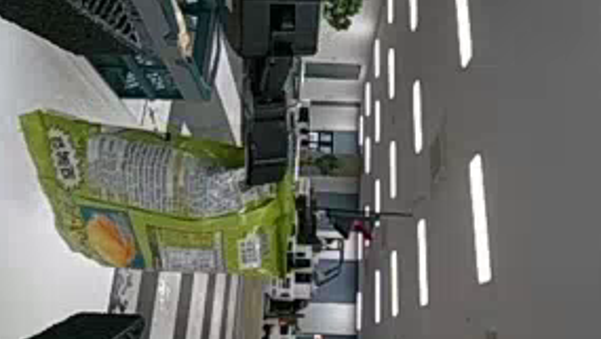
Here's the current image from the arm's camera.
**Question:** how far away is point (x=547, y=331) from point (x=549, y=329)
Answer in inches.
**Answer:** 1.1 inches

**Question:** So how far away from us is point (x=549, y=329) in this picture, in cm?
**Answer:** 303.4 centimetres

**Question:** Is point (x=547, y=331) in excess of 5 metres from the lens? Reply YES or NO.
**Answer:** NO

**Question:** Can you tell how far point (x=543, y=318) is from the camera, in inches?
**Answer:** 123.2 inches

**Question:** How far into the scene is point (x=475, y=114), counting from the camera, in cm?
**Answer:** 480.5 centimetres

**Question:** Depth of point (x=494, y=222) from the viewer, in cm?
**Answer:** 413.3 centimetres

